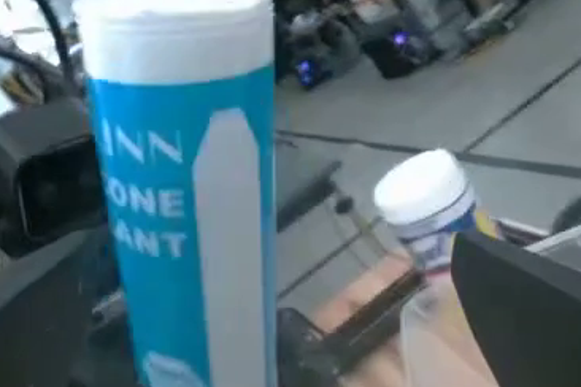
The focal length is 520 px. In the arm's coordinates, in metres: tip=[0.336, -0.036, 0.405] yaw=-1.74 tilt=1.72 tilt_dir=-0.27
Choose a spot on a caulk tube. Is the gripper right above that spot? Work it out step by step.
Caulk tube: pixel (176, 34)
Where the gripper would land: (279, 251)
Offset right in the image ≈ 0.008 m (as if seen from straight overhead; perspective puts the point's pixel left of the landing spot)
Offset up in the image ≈ 0.001 m
Image right, in the arm's axes = (cos(yaw), sin(yaw)) = (cos(-1.74), sin(-1.74)) = (-0.168, -0.986)
Image up, in the arm's axes = (-sin(yaw), cos(yaw)) = (0.986, -0.168)
Move = offset right × image right + offset up × image up = 0.008 × (-0.168, -0.986) + 0.001 × (0.986, -0.168) = (0.000, -0.008) m
Target = tip + move = (0.336, -0.036) + (0.000, -0.008) = (0.336, -0.044) m
Length of the move = √(0.000² + (-0.008)²) = 0.008 m
Lined up (within 0.02 m)? 0.008 < 0.02, so yes
